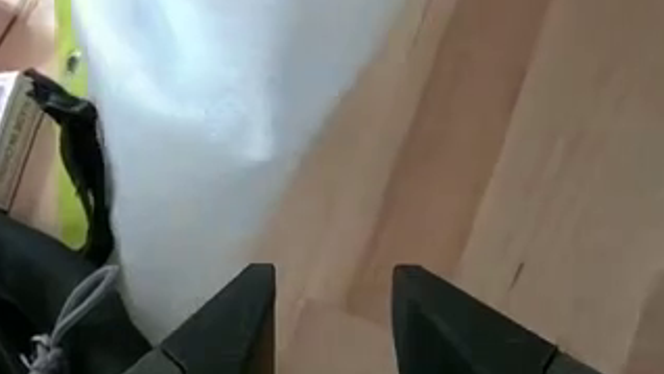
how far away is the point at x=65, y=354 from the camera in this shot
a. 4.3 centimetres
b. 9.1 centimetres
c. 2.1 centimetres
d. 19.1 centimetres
d.
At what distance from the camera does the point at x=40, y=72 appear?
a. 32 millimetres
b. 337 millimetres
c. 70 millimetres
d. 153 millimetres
b.
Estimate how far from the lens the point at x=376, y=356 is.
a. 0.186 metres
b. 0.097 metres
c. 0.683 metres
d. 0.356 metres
a.
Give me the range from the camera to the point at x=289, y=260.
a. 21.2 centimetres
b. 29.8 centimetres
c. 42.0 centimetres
a.
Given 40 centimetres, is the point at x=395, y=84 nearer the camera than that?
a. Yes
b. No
a.
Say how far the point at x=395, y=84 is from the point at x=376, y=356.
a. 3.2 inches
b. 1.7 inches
a.
